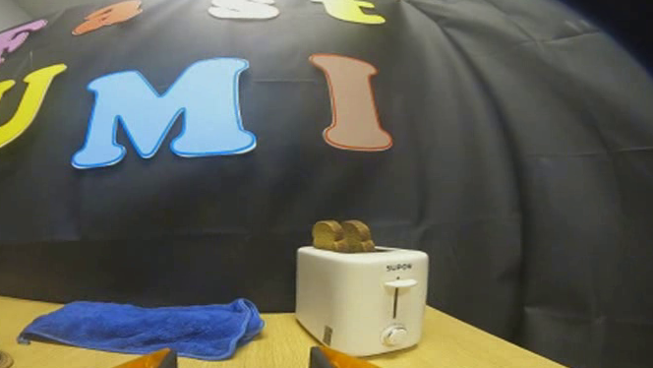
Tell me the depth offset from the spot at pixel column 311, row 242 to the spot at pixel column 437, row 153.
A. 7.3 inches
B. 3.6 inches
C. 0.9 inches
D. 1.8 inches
B
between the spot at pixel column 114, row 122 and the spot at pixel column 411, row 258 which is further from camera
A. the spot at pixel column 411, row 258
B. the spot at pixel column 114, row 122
B
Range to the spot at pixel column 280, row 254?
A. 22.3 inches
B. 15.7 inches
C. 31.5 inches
A
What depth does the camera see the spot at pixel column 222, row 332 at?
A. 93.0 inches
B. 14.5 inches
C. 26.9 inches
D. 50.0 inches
B
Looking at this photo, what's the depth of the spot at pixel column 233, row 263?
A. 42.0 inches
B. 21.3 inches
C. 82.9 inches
B
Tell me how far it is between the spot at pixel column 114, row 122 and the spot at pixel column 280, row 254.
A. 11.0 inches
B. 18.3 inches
B
